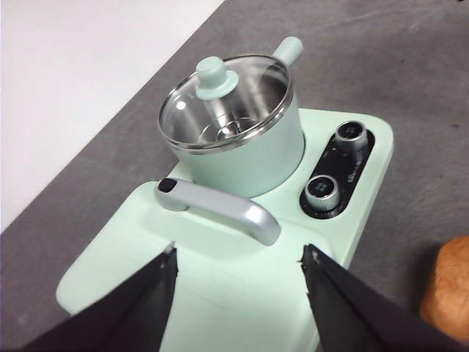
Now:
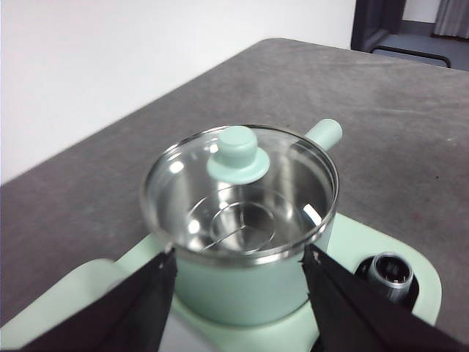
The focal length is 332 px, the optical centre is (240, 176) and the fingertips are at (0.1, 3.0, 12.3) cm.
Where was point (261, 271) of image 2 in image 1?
[249, 146]
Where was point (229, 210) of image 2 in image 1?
[228, 127]
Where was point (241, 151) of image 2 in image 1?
[214, 73]
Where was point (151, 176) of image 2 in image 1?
[162, 113]
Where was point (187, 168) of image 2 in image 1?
[189, 105]
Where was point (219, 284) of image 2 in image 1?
[224, 164]
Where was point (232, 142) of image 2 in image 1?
[205, 68]
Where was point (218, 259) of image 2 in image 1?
[217, 146]
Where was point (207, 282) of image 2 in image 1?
[216, 165]
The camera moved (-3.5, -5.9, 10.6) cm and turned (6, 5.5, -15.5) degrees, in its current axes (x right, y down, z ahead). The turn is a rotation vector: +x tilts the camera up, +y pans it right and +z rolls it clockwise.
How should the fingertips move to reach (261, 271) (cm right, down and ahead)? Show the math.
Match in image 1: (249, 146)
Lens distortion: small
Corrected for the turn = (249, 146) rotated by (-6, -5.5, 15.5) degrees = (220, 180)
Disparity in y = 180 - 271 = -91 px
Pixels from centre = 180 - 176 = 4 px
Depth = (focal length × move down - pixels from centre × move ahead) / disparity = (332 × (-5.9) - 4 × 10.6) / (-91) = (-1958.8 - 42.4) / (-91) = -2001.2 / (-91) = 22.0 cm
Right of the camera = (x - centre x) × depth / focal length = (261 - 240) × 22.0 / 332 = 1.4 cm
Down from the camera = (y - centre y) × depth / focal length = (271 - 176) × 22.0 / 332 = 6.3 cm
From the fingertips = (right, down, depth) - fingertips = (1.4, 6.3, 22.0) - (0.1, 3.0, 12.3) = (1.3, 3.3, 9.7) cm
Between the fingers? no
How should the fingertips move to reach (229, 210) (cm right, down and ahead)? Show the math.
Match in image 1: (228, 127)
Lens distortion: small
Corrected for the turn = (228, 127) rotated by (-6, -5.5, 15.5) degrees = (205, 156)
Disparity in y = 156 - 210 = -54 px
Pixels from centre = 156 - 176 = -20 px
Depth = (focal length × move down - pixels from centre × move ahead) / disparity = (332 × (-5.9) - (-20) × 10.6) / (-54) = (-1958.8 - (-212)) / (-54) = -1746.8 / (-54) = 32.3 cm
Right of the camera = (x - centre x) × depth / focal length = (229 - 240) × 32.3 / 332 = -1.1 cm
Down from the camera = (y - centre y) × depth / focal length = (210 - 176) × 32.3 / 332 = 3.3 cm
From the fingertips = (right, down, depth) - fingertips = (-1.1, 3.3, 32.3) - (0.1, 3.0, 12.3) = (-1.2, 0.3, 20.0) cm
Between the fingers? no
